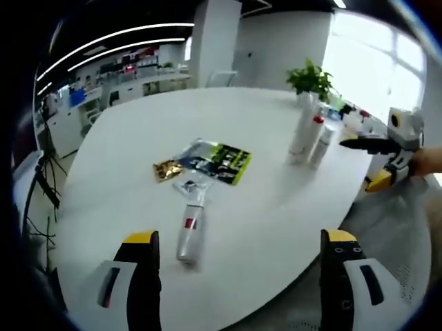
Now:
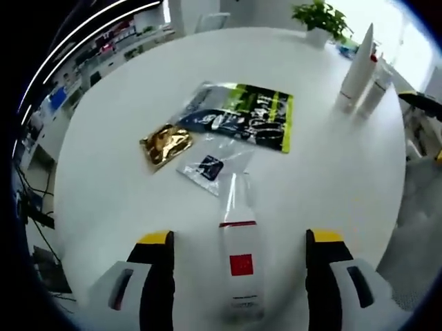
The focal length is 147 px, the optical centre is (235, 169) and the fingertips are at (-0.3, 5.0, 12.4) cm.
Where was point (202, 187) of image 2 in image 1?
[183, 194]
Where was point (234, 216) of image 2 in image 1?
[193, 204]
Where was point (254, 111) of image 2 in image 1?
[222, 161]
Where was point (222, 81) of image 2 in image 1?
[210, 139]
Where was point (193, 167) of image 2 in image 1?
[181, 184]
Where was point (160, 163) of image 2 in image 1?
[163, 178]
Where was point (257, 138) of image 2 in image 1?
[220, 176]
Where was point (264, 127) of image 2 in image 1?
[226, 171]
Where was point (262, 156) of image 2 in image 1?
[219, 186]
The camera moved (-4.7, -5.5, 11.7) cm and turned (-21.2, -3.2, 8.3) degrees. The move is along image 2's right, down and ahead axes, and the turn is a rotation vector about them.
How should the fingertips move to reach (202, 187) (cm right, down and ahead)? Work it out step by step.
Same point in image 1: (183, 194)
Lens distortion: small
Corrected for the turn = (183, 194) rotated by (21.2, 3.2, -8.3) degrees = (192, 146)
Shift in y = 146 - 187 = -41 px
Pixels from centre = 146 - 169 = -23 px
Depth = (focal length × move down - pixels from centre × move ahead) / shift = (147 × (-5.5) - (-23) × 11.7) / (-41) = (-808.5 - (-269.1)) / (-41) = -539.4 / (-41) = 13.2 cm
Right of the camera = (x - centre x) × depth / focal length = (202 - 235) × 13.2 / 147 = -3.0 cm
Down from the camera = (y - centre y) × depth / focal length = (187 - 169) × 13.2 / 147 = 1.6 cm
From the fingertips = (right, down, depth) - fingertips = (-3.0, 1.6, 13.2) - (-0.3, 5.0, 12.4) = (-2.7, -3.4, 0.8) cm
Between the fingers? no
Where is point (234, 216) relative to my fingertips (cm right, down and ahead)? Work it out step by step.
Same point in image 1: (193, 204)
Lens distortion: small
Corrected for the turn = (193, 204) rotated by (21.2, 3.2, -8.3) degrees = (204, 154)
Shift in y = 154 - 216 = -62 px
Pixels from centre = 154 - 169 = -15 px
Depth = (focal length × move down - pixels from centre × move ahead) / shift = (147 × (-5.5) - (-15) × 11.7) / (-62) = (-808.5 - (-175.5)) / (-62) = -633 / (-62) = 10.2 cm
Right of the camera = (x - centre x) × depth / focal length = (234 - 235) × 10.2 / 147 = -0.1 cm
Down from the camera = (y - centre y) × depth / focal length = (216 - 169) × 10.2 / 147 = 3.3 cm
From the fingertips = (right, down, depth) - fingertips = (-0.1, 3.3, 10.2) - (-0.3, 5.0, 12.4) = (0.2, -1.7, -2.2) cm
Between the fingers? maybe
